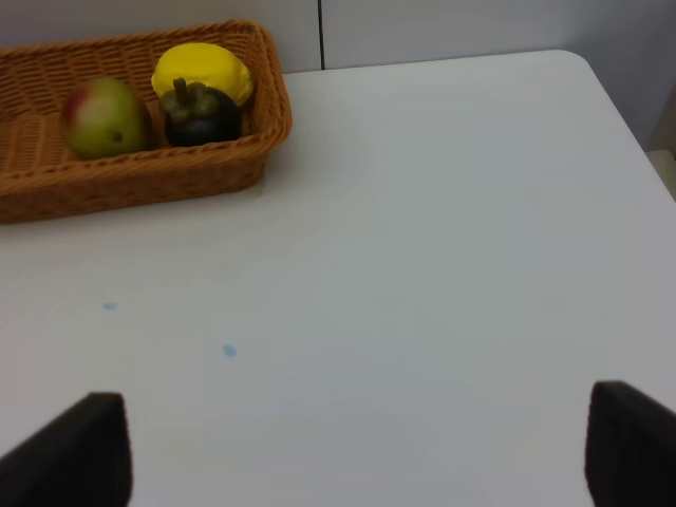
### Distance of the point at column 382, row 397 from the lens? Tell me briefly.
In this image, the depth of the point at column 382, row 397 is roughly 41.0 centimetres.

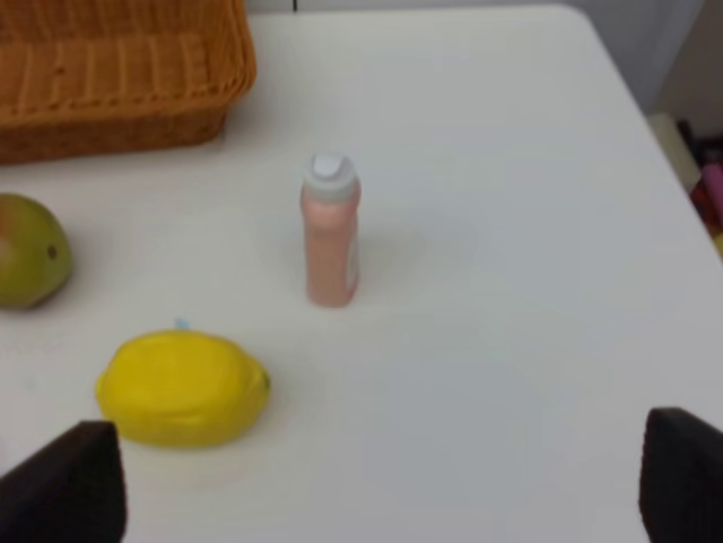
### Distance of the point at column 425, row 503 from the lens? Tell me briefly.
In this image, the depth of the point at column 425, row 503 is roughly 36.9 centimetres.

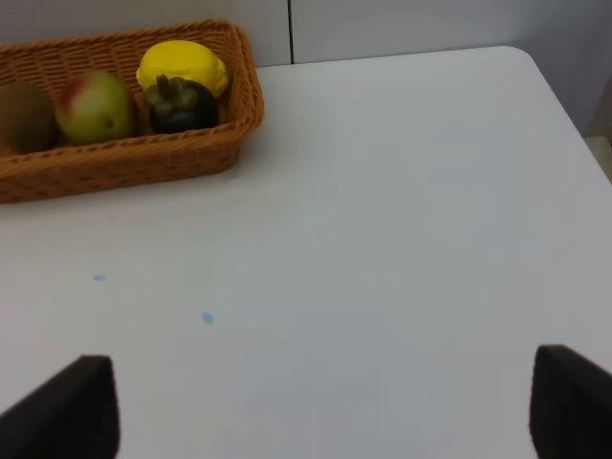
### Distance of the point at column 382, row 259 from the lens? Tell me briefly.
In this image, the depth of the point at column 382, row 259 is roughly 46.9 centimetres.

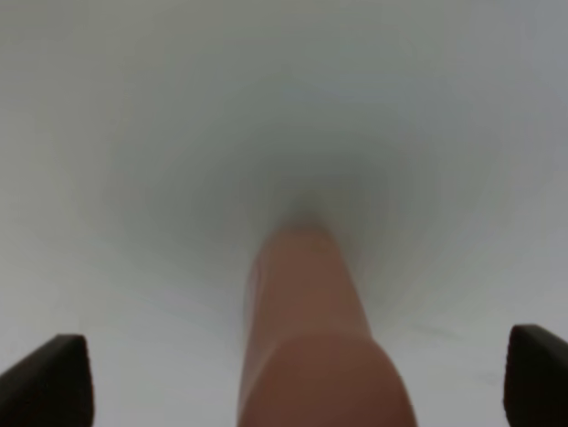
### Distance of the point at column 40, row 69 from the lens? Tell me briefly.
In this image, the depth of the point at column 40, row 69 is roughly 16.9 centimetres.

